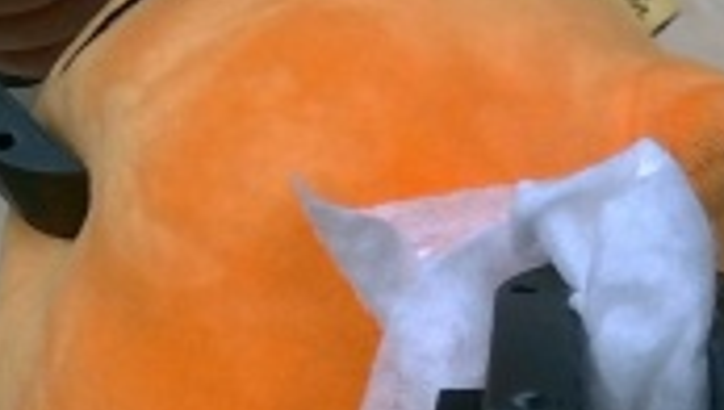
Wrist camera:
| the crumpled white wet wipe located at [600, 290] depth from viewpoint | 8.6cm. |
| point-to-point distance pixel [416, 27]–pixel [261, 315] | 4.7cm. |
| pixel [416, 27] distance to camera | 13.3cm. |
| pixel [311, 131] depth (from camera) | 12.9cm. |
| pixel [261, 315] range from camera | 11.9cm. |
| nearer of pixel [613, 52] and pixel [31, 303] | Pixel [613, 52]. |
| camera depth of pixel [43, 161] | 14.6cm. |
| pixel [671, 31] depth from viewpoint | 26.0cm. |
